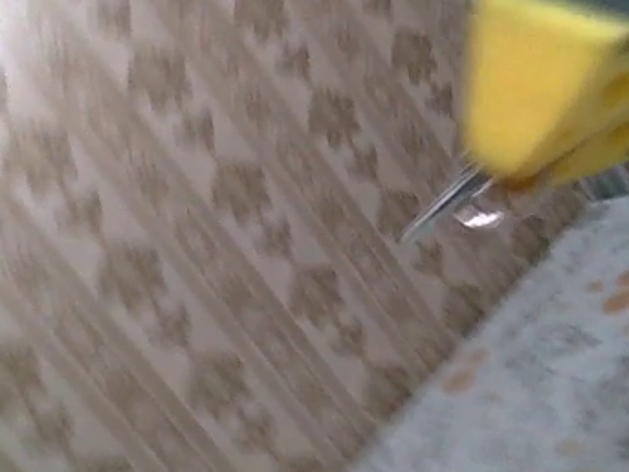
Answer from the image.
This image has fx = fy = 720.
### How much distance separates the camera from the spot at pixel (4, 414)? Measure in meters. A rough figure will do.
~0.61 m

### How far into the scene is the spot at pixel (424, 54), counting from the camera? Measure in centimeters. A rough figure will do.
~86 cm

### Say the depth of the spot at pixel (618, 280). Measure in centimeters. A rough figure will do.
~73 cm

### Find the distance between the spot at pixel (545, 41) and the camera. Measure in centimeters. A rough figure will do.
~14 cm

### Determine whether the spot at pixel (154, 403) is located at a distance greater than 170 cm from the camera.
no

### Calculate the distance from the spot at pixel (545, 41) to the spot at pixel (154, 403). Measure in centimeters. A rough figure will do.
~59 cm

